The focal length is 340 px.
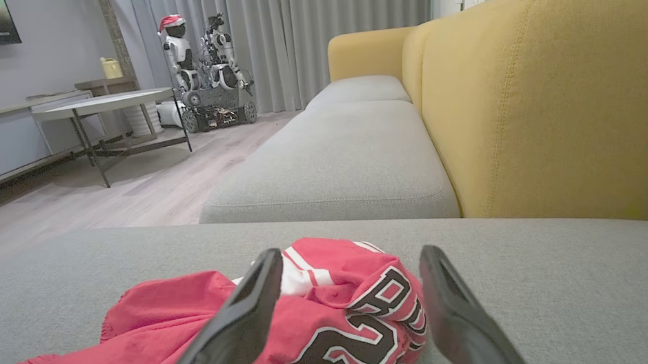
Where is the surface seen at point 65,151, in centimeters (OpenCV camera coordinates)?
(-178.9, -20.6, 248.4)

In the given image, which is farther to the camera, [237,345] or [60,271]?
[60,271]

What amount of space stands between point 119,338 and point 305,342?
0.14 m

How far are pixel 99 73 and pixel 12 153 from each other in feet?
4.61

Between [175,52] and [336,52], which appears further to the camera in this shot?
[175,52]

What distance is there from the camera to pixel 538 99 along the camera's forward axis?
0.51 metres

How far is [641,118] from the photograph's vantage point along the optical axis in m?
0.49

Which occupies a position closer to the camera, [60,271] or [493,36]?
[60,271]

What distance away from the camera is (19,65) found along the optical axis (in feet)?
8.49

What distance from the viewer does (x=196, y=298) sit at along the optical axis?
0.987 feet

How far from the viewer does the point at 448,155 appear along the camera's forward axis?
82.9 cm

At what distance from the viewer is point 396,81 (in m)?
2.45

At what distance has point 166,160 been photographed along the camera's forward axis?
2.53 metres

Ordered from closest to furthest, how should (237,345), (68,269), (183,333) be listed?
(237,345) → (183,333) → (68,269)

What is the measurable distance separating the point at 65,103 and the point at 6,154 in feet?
1.67

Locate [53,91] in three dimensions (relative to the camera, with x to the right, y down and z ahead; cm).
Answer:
(-209.3, -69.5, 282.4)

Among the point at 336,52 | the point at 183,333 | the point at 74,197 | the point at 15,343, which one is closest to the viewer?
the point at 183,333

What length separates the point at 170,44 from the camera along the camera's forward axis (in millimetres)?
3603

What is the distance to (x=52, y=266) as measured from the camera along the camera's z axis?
491mm

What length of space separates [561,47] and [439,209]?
324mm

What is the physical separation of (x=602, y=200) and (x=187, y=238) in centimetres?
68.0

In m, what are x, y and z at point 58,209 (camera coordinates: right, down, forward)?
(-1.404, 0.150, 1.851)

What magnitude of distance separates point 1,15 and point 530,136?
10.725 feet
